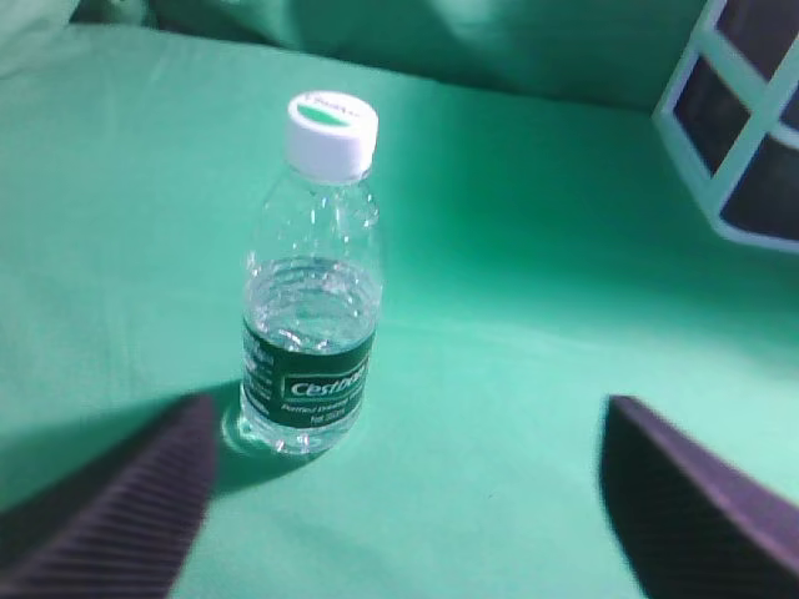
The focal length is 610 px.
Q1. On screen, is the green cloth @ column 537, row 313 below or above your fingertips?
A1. above

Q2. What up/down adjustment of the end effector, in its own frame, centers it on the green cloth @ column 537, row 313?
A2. down 10.2 cm

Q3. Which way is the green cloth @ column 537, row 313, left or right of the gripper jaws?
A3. right

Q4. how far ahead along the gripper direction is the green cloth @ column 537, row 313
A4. 28.7 cm

